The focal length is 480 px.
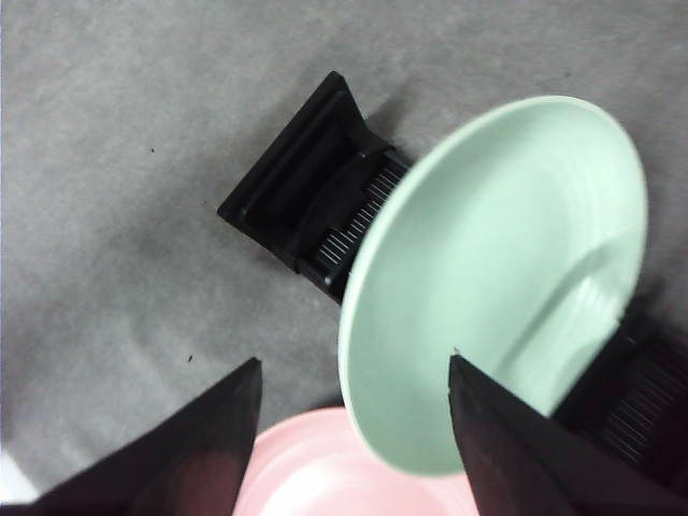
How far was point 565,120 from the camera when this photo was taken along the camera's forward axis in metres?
0.225

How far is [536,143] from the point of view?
0.236m

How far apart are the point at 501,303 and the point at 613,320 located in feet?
0.231

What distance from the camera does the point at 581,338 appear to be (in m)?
0.290

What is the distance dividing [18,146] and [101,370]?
0.742ft

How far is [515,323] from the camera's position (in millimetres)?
280

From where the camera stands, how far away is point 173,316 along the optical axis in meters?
0.376

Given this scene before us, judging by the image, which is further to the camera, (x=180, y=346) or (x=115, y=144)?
(x=115, y=144)

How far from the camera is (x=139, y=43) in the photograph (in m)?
0.439

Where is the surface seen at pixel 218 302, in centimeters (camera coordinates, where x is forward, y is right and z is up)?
(37.1, -10.2, -3.5)

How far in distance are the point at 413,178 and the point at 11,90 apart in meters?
0.463

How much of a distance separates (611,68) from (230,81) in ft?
0.964

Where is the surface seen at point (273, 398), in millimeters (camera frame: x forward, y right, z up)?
(347, -56, -102)

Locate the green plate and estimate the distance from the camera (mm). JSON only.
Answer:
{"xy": [505, 270], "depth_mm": 264}

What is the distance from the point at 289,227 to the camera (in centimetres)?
34.1

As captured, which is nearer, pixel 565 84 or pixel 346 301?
pixel 346 301

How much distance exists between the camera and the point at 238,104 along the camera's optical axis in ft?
1.324
